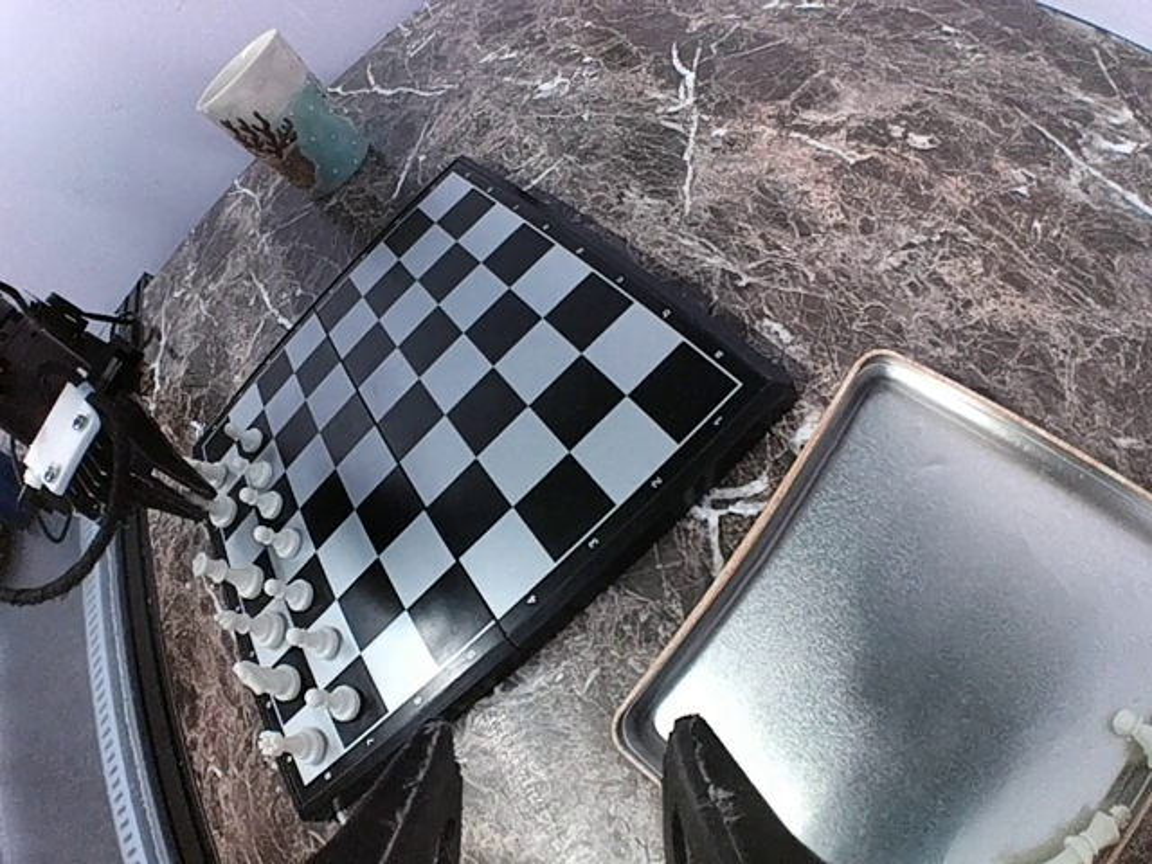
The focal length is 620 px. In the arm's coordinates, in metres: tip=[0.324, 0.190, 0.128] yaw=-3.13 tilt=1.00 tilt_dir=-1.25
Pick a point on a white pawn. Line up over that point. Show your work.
White pawn: at (321, 643)
Going straight down, the gripper lands at: (713, 732)
Error right in the image ≈ -0.167 m
Error up in the image ≈ 0.037 m
Image right, in the arm's axes = (cos(yaw), sin(yaw)) = (cos(-3.13), sin(-3.13)) = (-1.000, -0.012)
Image up, in the arm's axes = (-sin(yaw), cos(yaw)) = (0.012, -1.000)
Move = error right · image right + error up · image up = -0.167 · (-1.000, -0.012) + 0.037 · (0.012, -1.000) = (0.167, -0.035) m
Goal = tip + move = (0.324, 0.190) + (0.167, -0.035) = (0.491, 0.155) m
Distance to move = √(0.167² + (-0.035)²) = 0.171 m
Lined up already (within 0.02 m)? 0.171 ≥ 0.02, so no
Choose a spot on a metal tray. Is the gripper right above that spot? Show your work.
Metal tray: at (913, 656)
Going straight down, the gripper lands at: (713, 732)
Error right in the image ≈ 0.070 m
Error up in the image ≈ 0.016 m
Image right, in the arm's axes = (cos(yaw), sin(yaw)) = (cos(-3.13), sin(-3.13)) = (-1.000, -0.012)
Image up, in the arm's axes = (-sin(yaw), cos(yaw)) = (0.012, -1.000)
Move = error right · image right + error up · image up = 0.070 · (-1.000, -0.012) + 0.016 · (0.012, -1.000) = (-0.070, -0.017) m
Goal = tip + move = (0.324, 0.190) + (-0.070, -0.017) = (0.254, 0.173) m
Distance to move = √((-0.070)² + (-0.017)²) = 0.072 m
Lined up (within 0.02 m)? 0.072 ≥ 0.02, so no
